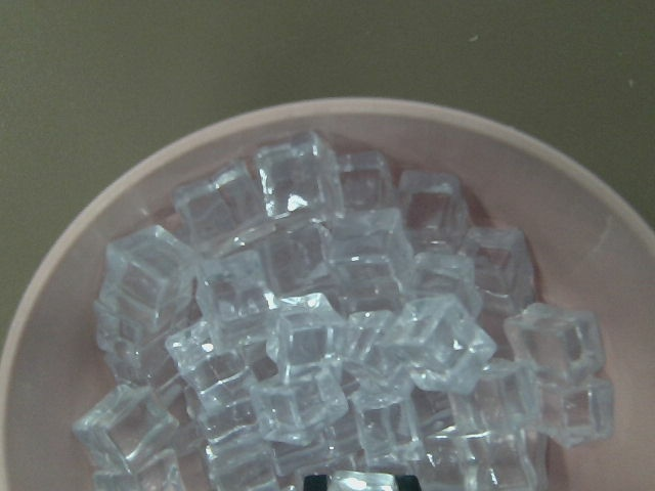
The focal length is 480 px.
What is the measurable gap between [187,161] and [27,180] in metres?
0.13

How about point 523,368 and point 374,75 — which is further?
point 374,75

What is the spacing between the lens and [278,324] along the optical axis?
0.16 meters

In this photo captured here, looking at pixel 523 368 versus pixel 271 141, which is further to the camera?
pixel 523 368

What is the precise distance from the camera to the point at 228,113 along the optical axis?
0.21 m

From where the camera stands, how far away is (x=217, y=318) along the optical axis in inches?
6.16

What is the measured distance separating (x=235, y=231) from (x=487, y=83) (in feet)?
0.43

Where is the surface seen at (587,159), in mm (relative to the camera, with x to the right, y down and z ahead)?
(114, -39, 208)

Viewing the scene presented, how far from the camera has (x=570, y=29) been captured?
20.0 centimetres

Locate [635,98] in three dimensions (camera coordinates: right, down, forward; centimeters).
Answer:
(13.2, -6.4, 20.3)

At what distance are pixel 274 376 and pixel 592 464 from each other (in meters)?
0.12

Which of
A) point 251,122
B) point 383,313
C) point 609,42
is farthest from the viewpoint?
point 609,42

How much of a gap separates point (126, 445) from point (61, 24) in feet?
0.58

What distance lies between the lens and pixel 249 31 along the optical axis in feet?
0.67

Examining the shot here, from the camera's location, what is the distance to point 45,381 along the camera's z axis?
142 mm

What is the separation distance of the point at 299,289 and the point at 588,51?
161 millimetres

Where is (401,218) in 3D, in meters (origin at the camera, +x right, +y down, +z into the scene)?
(0.024, -0.010, 0.153)

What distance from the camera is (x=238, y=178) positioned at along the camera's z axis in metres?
0.14

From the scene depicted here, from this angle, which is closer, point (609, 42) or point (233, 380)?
point (233, 380)

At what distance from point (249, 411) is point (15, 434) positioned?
69 millimetres

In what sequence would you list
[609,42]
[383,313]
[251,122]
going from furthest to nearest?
[609,42]
[383,313]
[251,122]

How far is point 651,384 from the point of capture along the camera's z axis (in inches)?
6.40

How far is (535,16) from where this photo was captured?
200 millimetres
